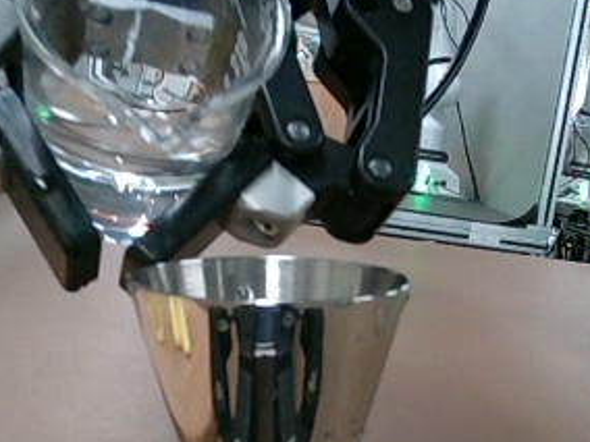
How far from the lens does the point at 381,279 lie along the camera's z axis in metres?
0.150

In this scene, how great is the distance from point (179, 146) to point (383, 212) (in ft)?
0.194

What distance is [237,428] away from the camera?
0.124 meters

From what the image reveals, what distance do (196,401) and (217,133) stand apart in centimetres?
8.3

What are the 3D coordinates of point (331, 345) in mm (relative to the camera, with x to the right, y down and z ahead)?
(6, 19, 123)

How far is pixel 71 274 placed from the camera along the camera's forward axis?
189 millimetres

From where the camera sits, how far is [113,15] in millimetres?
191

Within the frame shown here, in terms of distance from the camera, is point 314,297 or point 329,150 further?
point 329,150

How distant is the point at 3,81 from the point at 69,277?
0.051 meters

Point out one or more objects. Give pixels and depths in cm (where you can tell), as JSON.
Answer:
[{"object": "small clear glass", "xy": [148, 30]}, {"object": "steel jigger", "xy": [264, 362], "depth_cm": 12.1}]

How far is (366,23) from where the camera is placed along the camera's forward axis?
0.232 m

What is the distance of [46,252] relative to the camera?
7.60 inches

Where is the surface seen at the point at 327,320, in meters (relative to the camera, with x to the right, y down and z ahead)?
(0.005, 0.015, 0.122)

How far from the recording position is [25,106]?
192mm

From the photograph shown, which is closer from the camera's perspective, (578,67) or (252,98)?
(252,98)

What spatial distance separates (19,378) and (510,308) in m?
0.599

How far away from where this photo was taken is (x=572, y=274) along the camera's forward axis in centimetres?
127.1

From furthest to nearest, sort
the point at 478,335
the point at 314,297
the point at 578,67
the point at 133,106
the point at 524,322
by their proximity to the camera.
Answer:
the point at 578,67 → the point at 524,322 → the point at 478,335 → the point at 133,106 → the point at 314,297
